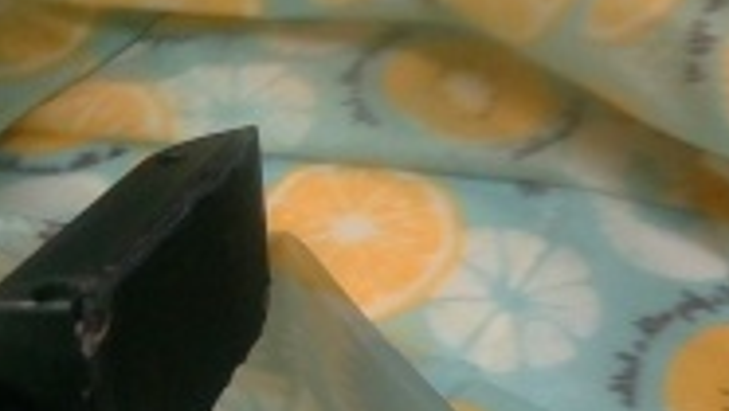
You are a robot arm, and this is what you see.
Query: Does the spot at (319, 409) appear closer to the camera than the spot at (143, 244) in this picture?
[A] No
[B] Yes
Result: A
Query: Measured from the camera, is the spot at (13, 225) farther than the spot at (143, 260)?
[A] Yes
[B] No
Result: A
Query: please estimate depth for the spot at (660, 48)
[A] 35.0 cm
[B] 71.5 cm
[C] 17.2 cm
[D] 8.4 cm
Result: C
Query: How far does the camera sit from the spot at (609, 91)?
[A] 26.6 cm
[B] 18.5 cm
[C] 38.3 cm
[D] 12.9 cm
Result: B
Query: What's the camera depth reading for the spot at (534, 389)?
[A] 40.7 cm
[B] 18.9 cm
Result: B
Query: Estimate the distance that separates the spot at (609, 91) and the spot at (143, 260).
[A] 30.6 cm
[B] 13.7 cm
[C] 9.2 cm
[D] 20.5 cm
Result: B
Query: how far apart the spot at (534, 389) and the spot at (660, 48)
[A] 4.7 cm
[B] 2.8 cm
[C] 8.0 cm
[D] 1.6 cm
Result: C
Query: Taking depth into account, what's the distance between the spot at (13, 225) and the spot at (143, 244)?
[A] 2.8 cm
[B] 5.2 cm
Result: B
